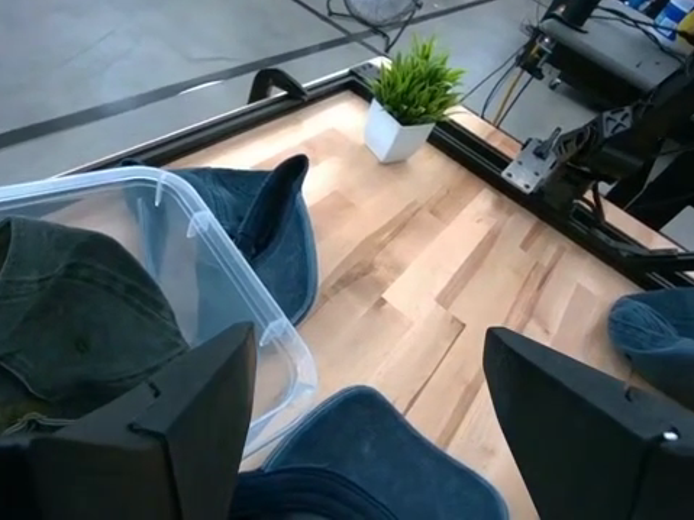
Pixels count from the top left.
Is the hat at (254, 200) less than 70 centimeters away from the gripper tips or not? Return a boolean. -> true
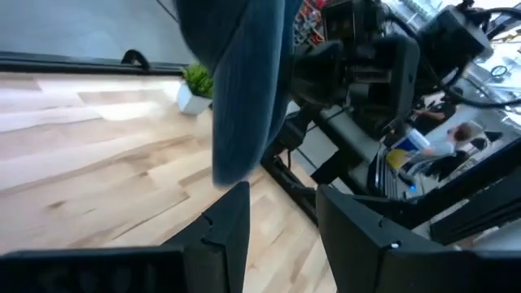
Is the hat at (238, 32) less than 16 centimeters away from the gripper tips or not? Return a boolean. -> true
